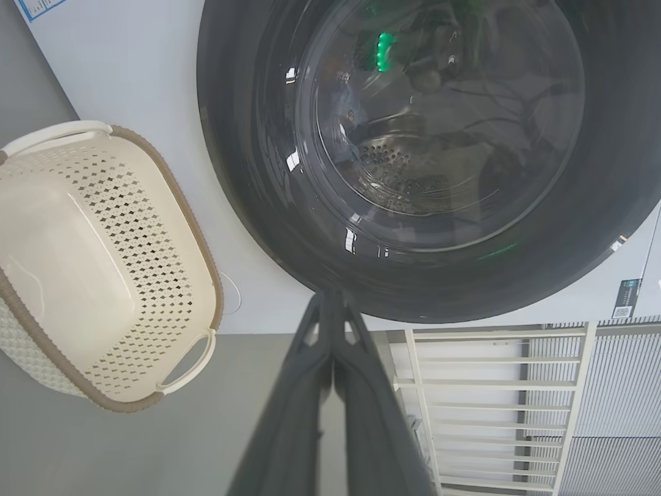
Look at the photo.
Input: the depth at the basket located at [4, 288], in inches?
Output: Around 10.0 in.
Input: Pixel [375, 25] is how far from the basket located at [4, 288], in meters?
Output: Around 0.397 m.
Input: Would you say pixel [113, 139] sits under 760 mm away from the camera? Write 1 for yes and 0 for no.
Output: 1
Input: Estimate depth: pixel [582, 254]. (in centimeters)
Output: Around 34.2 cm.
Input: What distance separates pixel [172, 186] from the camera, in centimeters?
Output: Around 43.6 cm.
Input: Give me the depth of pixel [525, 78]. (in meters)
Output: Around 0.313 m.
